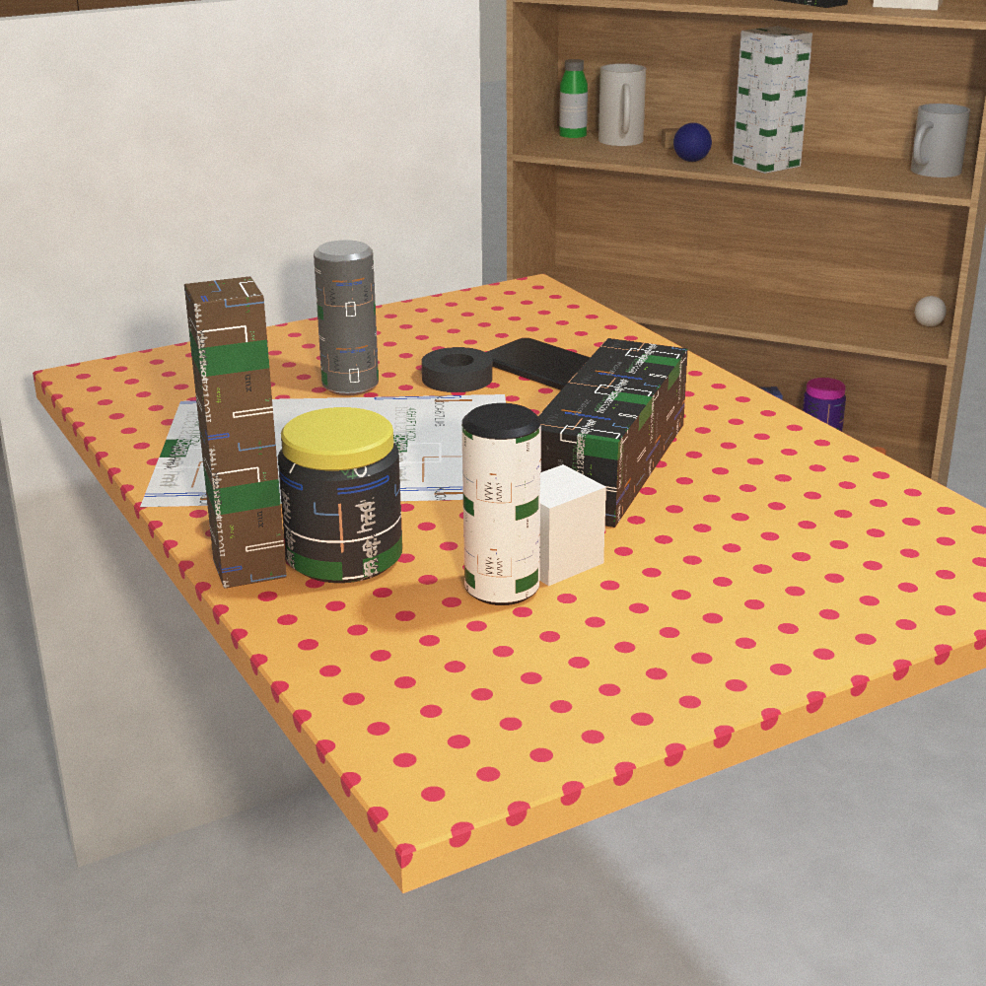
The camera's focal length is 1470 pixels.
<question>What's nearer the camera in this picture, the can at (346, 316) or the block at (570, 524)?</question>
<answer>The block</answer>
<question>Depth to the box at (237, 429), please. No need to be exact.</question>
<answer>About 100 centimetres</answer>
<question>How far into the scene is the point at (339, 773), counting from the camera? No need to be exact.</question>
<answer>About 86 centimetres</answer>
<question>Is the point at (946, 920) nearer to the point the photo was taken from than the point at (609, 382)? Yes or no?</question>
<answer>No</answer>
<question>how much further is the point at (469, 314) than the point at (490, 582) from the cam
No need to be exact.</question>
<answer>About 54 centimetres</answer>
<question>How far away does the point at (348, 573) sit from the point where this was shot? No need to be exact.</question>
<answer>About 104 centimetres</answer>
